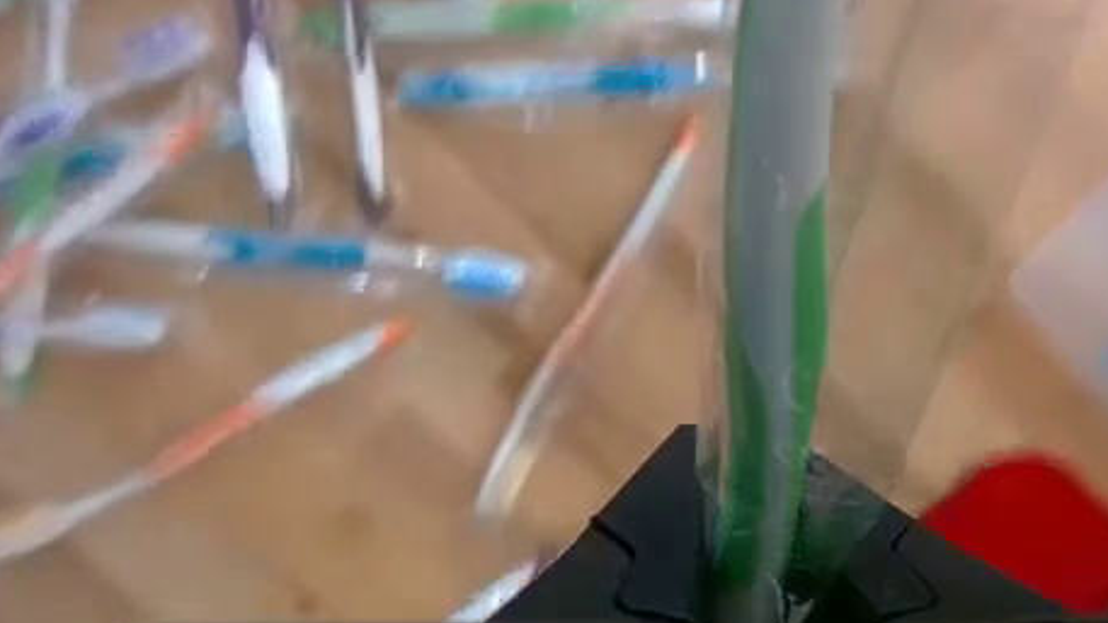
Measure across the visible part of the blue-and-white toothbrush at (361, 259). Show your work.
Actual size ≈ 16.2 cm
Edge pixels: (110, 224), (527, 283)
Apparent size = sqrt((527 - 110)^2 + (283 - 224)^2) = 421 px
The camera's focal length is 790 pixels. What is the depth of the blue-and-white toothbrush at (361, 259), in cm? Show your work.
Distance = focal length * actual size / apparent size = 790 * 16.2 / 421 = 30.4 cm
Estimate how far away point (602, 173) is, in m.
0.330
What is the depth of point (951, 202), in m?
0.345
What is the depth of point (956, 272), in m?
0.346
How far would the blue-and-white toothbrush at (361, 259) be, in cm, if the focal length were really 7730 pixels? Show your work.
Distance = focal length * actual size / apparent size = 7730 * 16.2 / 421 = 297.4 cm
